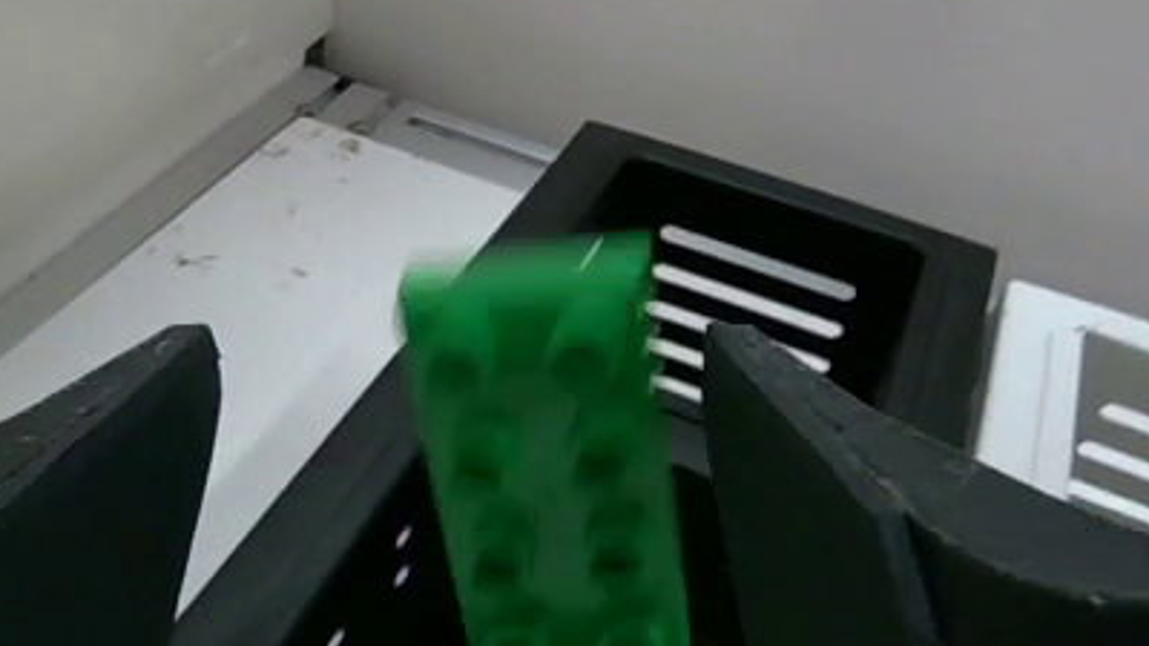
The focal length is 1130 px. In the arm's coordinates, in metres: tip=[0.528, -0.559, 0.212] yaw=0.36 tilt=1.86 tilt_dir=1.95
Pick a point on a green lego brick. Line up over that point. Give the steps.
Green lego brick: pixel (547, 483)
Going straight down, the gripper lands at: (452, 347)
Error right in the image: about 0.013 m
Error up in the image: about -0.017 m
Image right, in the arm's axes = (cos(yaw), sin(yaw)) = (cos(0.36), sin(0.36)) = (0.936, 0.352)
Image up, in the arm's axes = (-sin(yaw), cos(yaw)) = (-0.352, 0.936)
Move = error right * image right + error up * image up = 0.013 * (0.936, 0.352) + (-0.017) * (-0.352, 0.936) = (0.018, -0.011) m
New position = tip + move = (0.528, -0.559) + (0.018, -0.011) = (0.546, -0.570) m
Distance to move = sqrt(0.018^2 + (-0.011)^2) = 0.021 m
Already lined up (within 0.02 m)? 0.021 >= 0.02, so no
